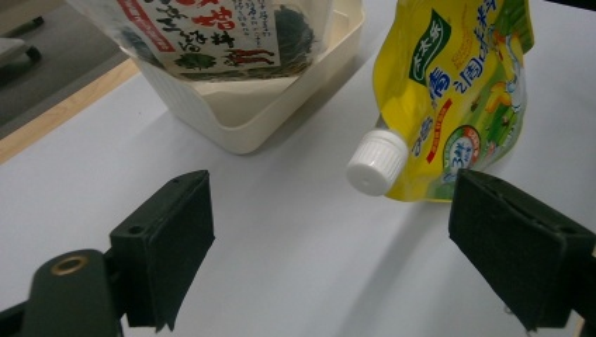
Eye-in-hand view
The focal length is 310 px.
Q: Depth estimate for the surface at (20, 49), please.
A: Around 137.1 cm.
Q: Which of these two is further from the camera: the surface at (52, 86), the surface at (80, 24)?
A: I'd go with the surface at (80, 24).
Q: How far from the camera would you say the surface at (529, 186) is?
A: Depth: 26.8 cm.
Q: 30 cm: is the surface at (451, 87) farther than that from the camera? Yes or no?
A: No.
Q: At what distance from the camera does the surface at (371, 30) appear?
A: 41.5 cm from the camera.
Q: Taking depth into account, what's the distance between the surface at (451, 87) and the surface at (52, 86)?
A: Roughly 166.9 cm.
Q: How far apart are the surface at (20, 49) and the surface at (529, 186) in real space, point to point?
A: Roughly 191.2 cm in a straight line.
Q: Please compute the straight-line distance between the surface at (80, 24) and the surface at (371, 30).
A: Close to 180.4 cm.
